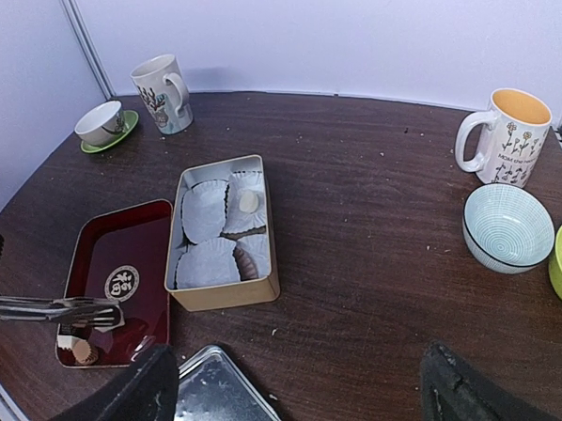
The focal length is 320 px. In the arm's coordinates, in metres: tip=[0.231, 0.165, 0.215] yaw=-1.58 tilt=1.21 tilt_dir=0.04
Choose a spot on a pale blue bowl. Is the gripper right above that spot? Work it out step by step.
Pale blue bowl: at (507, 226)
Where the gripper would land: (330, 417)
Error right in the image ≈ 0.228 m
Error up in the image ≈ 0.171 m
Image right, in the arm's axes = (cos(yaw), sin(yaw)) = (cos(-1.58), sin(-1.58)) = (-0.009, -1.000)
Image up, in the arm's axes = (-sin(yaw), cos(yaw)) = (1.000, -0.009)
Move = error right × image right + error up × image up = 0.228 × (-0.009, -1.000) + 0.171 × (1.000, -0.009) = (0.169, -0.230) m
Target = tip + move = (0.231, 0.165) + (0.169, -0.230) = (0.400, -0.065) m
Distance to move = √(0.169² + (-0.230)²) = 0.285 m
Lined up (within 0.02 m)? 0.285 ≥ 0.02, so no
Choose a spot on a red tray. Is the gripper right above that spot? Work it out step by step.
Red tray: at (121, 247)
Where the gripper would land: (330, 417)
Error right in the image ≈ -0.279 m
Error up in the image ≈ 0.209 m
Image right, in the arm's axes = (cos(yaw), sin(yaw)) = (cos(-1.58), sin(-1.58)) = (-0.009, -1.000)
Image up, in the arm's axes = (-sin(yaw), cos(yaw)) = (1.000, -0.009)
Move = error right × image right + error up × image up = -0.279 × (-0.009, -1.000) + 0.209 × (1.000, -0.009) = (0.212, 0.277) m
Target = tip + move = (0.231, 0.165) + (0.212, 0.277) = (0.443, 0.442) m
Distance to move = √(0.212² + 0.277²) = 0.349 m
Lined up (within 0.02 m)? 0.349 ≥ 0.02, so no
